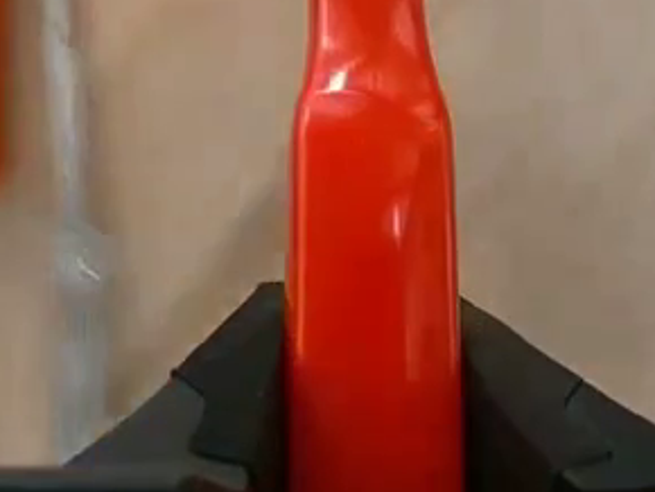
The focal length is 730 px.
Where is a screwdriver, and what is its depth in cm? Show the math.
Pixel: (373, 326)
Opposite edges: (292, 189), (452, 189)
Span in the image = 452 - 292 = 160 px
Physical span ≈ 1.9 cm
Depth = focal length · physical span / span in the image = 730 · 1.9 / 160 = 8.7 cm
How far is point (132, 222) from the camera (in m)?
0.151
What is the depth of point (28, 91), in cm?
14.9
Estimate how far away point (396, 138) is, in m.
0.084
